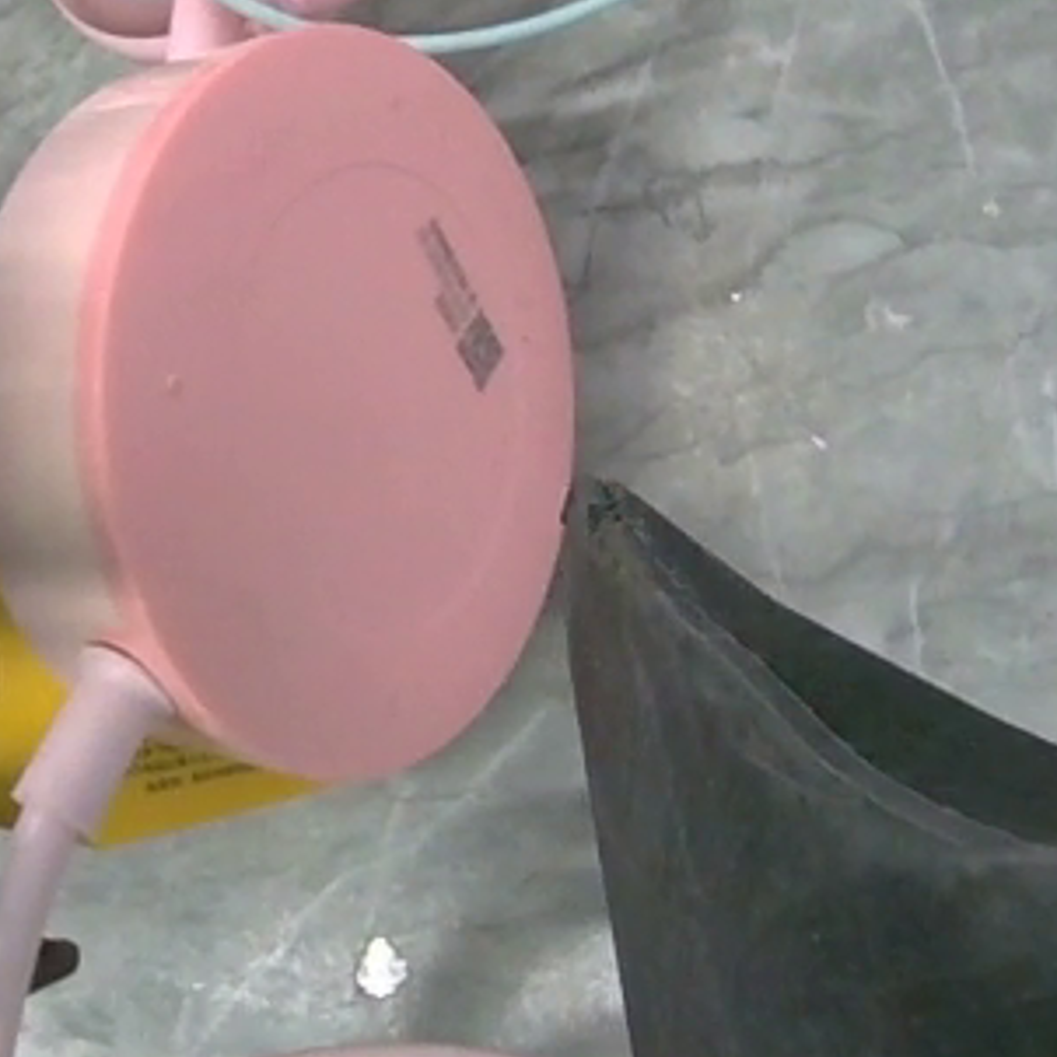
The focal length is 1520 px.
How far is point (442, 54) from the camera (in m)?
0.268
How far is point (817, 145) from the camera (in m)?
0.234
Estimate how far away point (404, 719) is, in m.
0.203
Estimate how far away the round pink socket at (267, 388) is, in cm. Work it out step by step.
Real size ≈ 9.0 cm
Endpoints: (267, 36), (267, 764)
Size in the image = 764 - 36 = 728 px
Distance = focal length × real size / size in the image = 1520 × 9.0 / 728 = 18.8 cm
